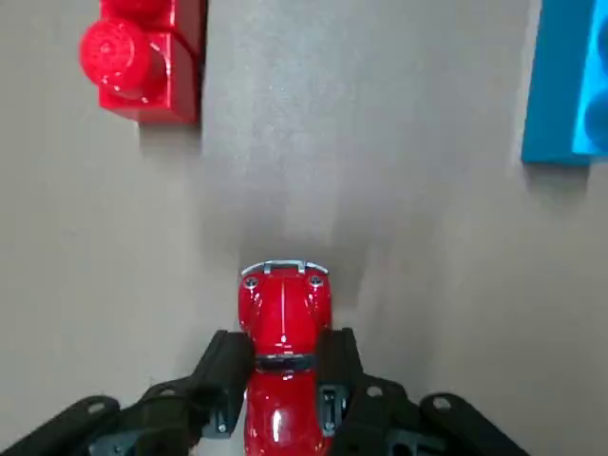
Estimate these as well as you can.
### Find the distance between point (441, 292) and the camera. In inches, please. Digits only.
7.8

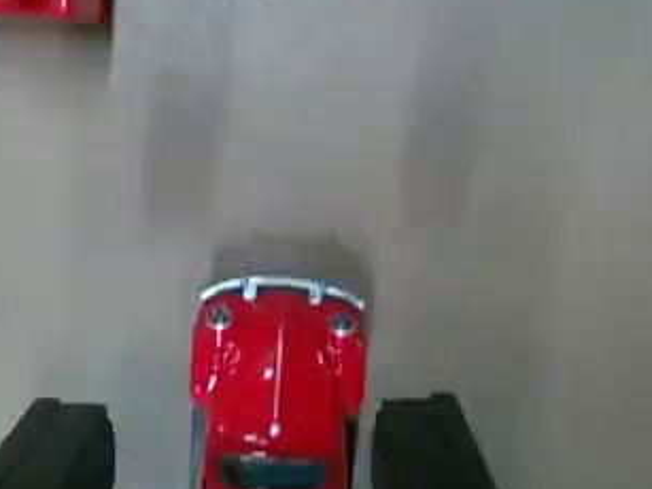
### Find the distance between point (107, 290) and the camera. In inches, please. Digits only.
8.9

